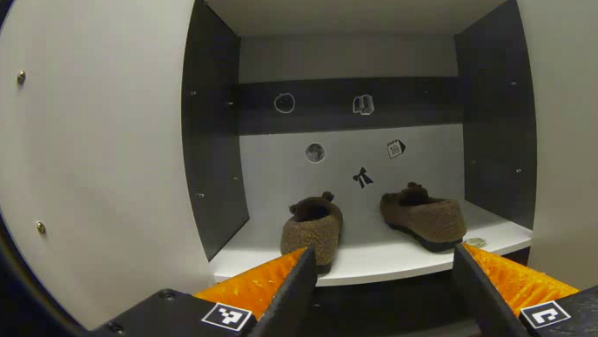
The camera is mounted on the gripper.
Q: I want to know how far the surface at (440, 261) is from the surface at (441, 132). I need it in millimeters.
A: Approximately 337 millimeters
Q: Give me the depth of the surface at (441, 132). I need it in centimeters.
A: Approximately 53.8 centimeters
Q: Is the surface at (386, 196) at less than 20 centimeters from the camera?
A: No
